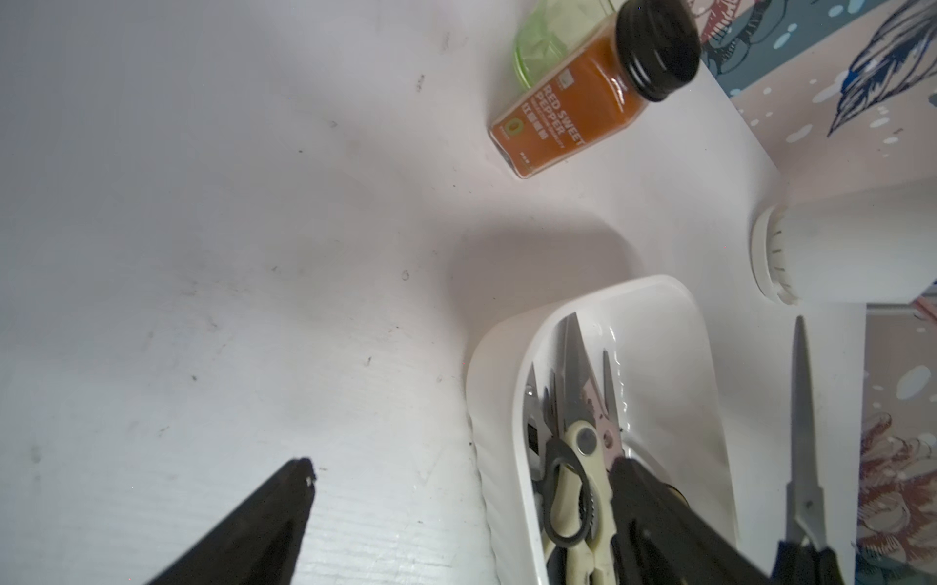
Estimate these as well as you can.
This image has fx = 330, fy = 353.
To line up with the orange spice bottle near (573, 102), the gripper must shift right.
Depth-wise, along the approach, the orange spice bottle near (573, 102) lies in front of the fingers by 12.6cm.
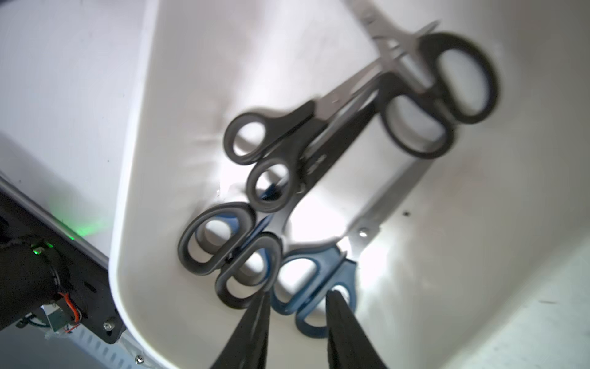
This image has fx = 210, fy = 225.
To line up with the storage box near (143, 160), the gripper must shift left.
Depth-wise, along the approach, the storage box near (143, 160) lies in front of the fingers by 2.9cm.
